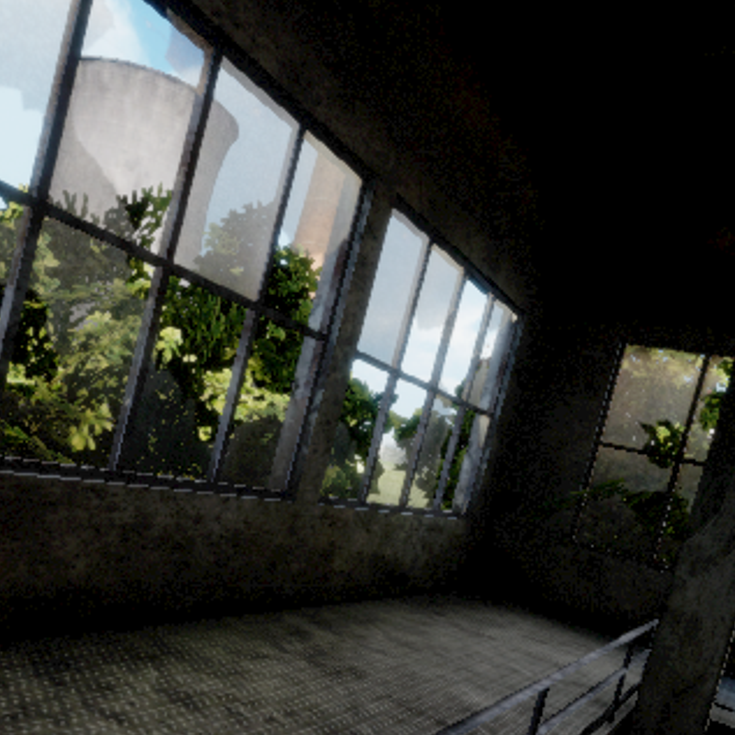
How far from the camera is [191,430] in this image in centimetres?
1016

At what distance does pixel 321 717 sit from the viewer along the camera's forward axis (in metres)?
3.81

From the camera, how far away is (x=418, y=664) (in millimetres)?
5418

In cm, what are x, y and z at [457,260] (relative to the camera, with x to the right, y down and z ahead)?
(83, -101, 781)

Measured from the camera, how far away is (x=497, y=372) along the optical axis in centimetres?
964

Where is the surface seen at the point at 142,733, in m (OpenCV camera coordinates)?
(-1.00, 1.63, 3.01)

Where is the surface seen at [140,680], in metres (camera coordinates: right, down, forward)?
(-1.20, 1.65, 3.59)

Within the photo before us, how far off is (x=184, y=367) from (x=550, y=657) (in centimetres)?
573

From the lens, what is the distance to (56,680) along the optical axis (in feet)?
10.8

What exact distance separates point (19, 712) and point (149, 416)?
7.22 meters

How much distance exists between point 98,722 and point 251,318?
2.87 m

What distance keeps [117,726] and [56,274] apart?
9279 mm

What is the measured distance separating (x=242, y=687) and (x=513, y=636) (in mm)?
4226

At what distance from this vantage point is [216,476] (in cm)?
501

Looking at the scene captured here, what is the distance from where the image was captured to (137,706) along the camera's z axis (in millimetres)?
3276

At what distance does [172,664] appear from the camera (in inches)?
156

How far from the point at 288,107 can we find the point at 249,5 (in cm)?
70

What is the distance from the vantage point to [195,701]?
3533mm
